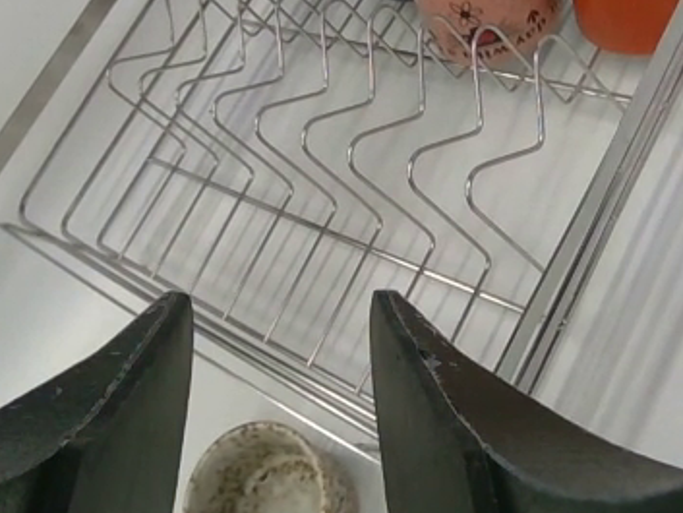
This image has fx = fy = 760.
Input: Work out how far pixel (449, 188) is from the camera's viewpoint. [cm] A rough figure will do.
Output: Close to 39cm.
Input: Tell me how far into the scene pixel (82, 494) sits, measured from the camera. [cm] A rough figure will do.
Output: Roughly 7cm from the viewpoint.
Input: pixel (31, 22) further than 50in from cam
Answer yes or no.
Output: no
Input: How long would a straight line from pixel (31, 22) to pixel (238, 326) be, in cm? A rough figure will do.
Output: roughly 41cm
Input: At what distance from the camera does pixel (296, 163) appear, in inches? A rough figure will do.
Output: 17in.
